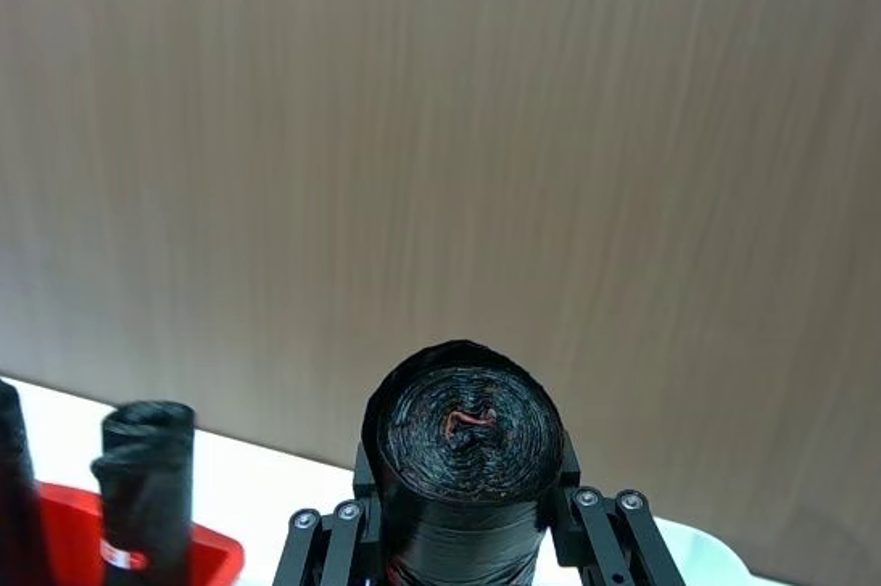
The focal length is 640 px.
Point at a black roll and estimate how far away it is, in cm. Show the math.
Position in the image: (461, 427)
Opposite edges: (374, 474), (562, 453)
Span in pixels = √((562 − 374)² + (474 − 453)²) = 189 px
Physical span ≈ 3.9 cm
Distance from the camera = focal length × physical span / span in pixels = 640 × 3.9 / 189 = 13.2 cm
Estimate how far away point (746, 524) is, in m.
0.468
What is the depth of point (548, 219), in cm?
42.4
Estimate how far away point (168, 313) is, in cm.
53.8
